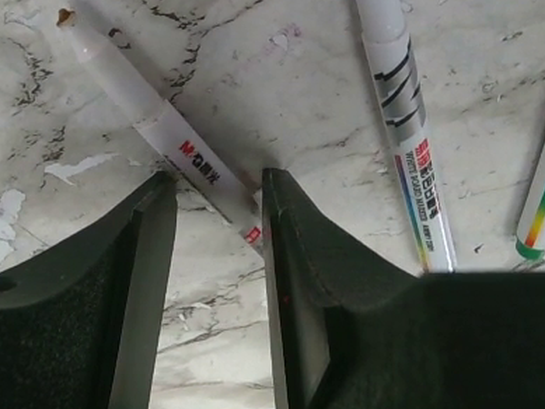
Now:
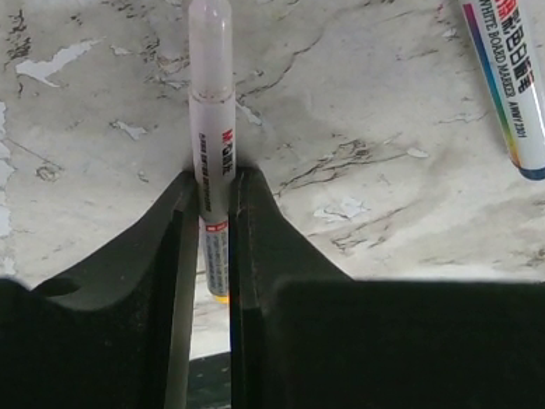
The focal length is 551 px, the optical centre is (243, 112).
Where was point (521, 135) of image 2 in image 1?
[430, 249]
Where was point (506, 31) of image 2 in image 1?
[422, 176]
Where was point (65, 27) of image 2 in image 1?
[95, 141]
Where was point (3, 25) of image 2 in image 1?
[45, 136]
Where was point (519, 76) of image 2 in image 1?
[430, 207]
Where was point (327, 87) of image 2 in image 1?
hidden
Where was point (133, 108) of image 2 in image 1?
hidden
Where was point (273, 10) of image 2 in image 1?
[258, 144]
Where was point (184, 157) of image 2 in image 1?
hidden
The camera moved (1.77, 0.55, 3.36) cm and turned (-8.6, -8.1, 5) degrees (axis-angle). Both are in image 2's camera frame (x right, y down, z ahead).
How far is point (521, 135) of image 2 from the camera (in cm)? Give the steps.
In image 1: (430, 249)
Lens distortion: small
Corrected for the turn = (430, 249) rotated by (8.6, 8.1, -5) degrees = (524, 149)
Disparity in y = 149 - 135 = 14 px
Pixels from centre = 149 - 112 = 37 px
Depth = (focal length · move down - pixels from centre · move ahead) / disparity = (551 · 0.55 - 37 · 3.36) / 14 = (303.05 - 124.32) / 14 = 178.73 / 14 = 12.8 cm
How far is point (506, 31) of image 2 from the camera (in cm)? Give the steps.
In image 1: (422, 176)
Lens distortion: small
Corrected for the turn = (422, 176) rotated by (8.6, 8.1, -5) degrees = (514, 74)
Disparity in y = 74 - 31 = 43 px
Pixels from centre = 74 - 112 = -38 px
Depth = (focal length · move down - pixels from centre · move ahead) / disparity = (551 · 0.55 - (-38) · 3.36) / 43 = (303.05 - (-127.68)) / 43 = 430.73 / 43 = 10.0 cm
